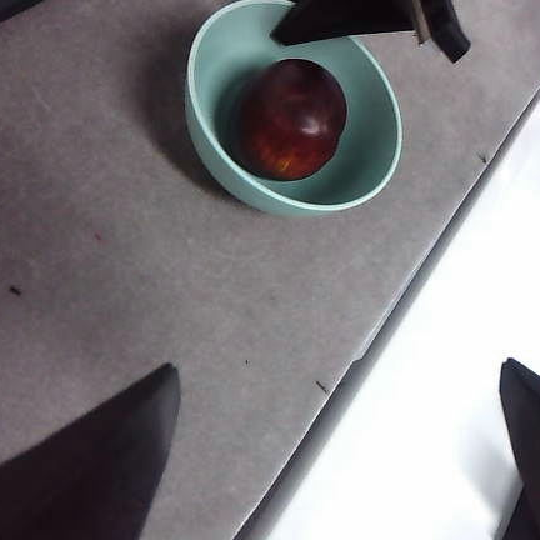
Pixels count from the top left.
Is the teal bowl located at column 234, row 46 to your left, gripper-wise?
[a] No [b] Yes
b
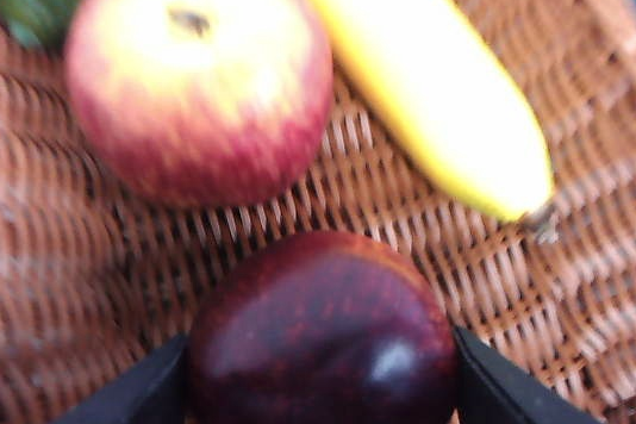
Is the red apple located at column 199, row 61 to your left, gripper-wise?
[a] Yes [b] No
a
